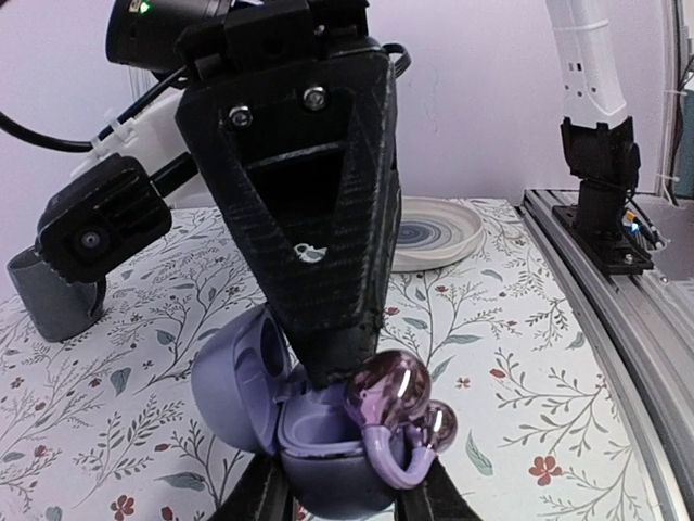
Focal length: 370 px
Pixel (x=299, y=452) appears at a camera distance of 0.064 m.
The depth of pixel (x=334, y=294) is 0.073 m.
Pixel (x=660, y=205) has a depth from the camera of 0.466 m.
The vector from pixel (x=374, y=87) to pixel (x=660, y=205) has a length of 0.651 m.
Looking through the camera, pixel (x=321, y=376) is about 0.080 m away.
